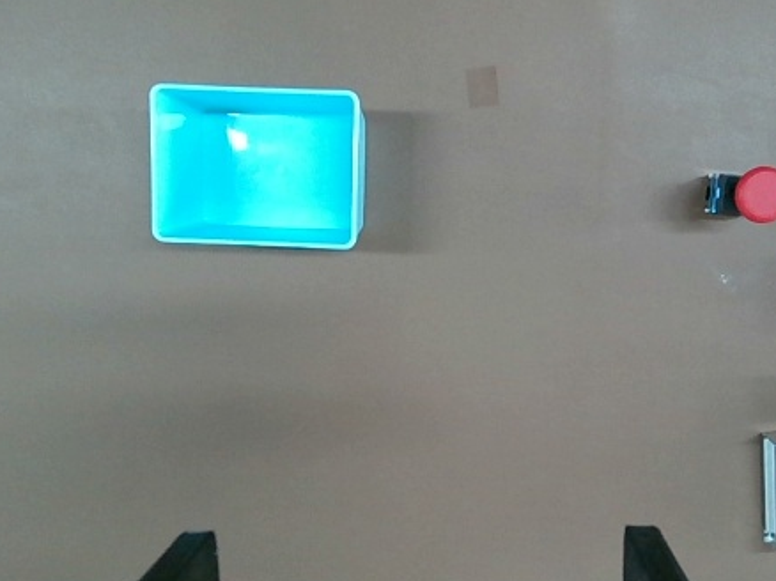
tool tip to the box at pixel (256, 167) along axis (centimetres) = 38.9
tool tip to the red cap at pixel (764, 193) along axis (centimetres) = 31.2
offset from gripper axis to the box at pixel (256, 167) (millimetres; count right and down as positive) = (-158, -122)
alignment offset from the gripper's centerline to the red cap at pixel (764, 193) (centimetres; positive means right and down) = (+21.2, -9.8)
